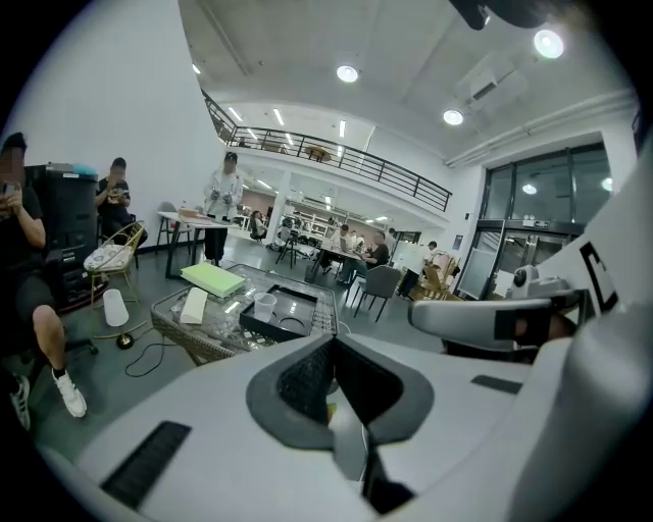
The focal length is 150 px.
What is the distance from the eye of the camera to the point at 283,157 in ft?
13.030

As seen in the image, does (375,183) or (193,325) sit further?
(375,183)

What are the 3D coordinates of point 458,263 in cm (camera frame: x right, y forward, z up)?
(355.5, 348.7, -6.7)

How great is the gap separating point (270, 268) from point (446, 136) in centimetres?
653.9

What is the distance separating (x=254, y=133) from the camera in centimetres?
418.0

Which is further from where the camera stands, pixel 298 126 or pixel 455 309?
pixel 298 126

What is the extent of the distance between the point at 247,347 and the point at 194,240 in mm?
1443

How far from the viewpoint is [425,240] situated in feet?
17.954

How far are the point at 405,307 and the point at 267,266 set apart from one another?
2958 mm

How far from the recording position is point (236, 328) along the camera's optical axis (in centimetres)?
40.6

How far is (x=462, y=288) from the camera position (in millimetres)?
3664

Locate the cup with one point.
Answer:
(266, 305)

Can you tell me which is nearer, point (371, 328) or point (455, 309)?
point (455, 309)

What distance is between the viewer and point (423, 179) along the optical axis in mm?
4333

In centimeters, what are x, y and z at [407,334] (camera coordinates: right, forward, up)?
(113.4, 194.9, -106.2)

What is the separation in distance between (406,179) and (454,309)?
18.530 feet

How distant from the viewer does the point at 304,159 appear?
3977 mm

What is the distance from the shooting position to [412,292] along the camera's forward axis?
3.544 meters
